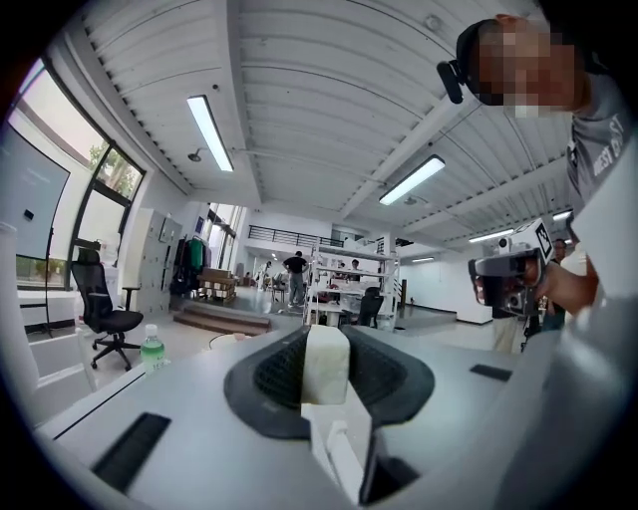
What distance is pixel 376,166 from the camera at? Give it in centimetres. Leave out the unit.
199.5
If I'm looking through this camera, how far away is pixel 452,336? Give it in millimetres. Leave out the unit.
2665
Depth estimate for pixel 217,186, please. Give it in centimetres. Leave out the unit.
282.3
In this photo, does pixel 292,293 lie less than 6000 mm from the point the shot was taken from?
yes
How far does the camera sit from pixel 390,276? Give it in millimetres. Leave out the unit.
3586
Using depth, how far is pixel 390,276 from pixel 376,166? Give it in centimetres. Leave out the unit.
262.2
